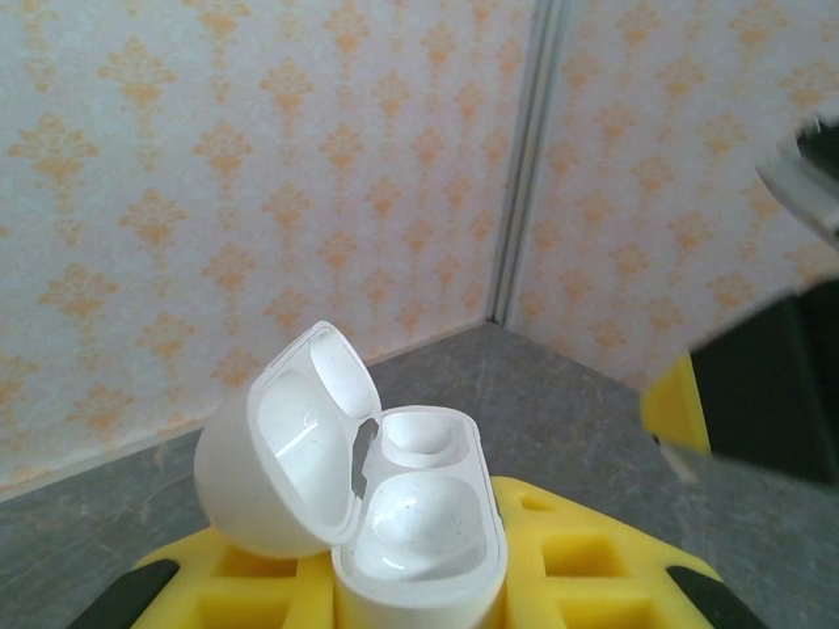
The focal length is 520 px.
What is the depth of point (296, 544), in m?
0.061
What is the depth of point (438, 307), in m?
0.834
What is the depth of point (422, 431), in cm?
10.0
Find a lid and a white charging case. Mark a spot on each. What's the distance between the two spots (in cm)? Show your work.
Lid: pixel (312, 402), depth ≈ 7.6 cm
White charging case: pixel (307, 472), depth ≈ 6.5 cm
Offset across the image ≈ 0.7 cm
Depth offset = 7.6 − 6.5 = 1.1 cm
Distance = √(offset across the image² + depth offset²) = √(0.7² + 1.1²) = 1.3 cm
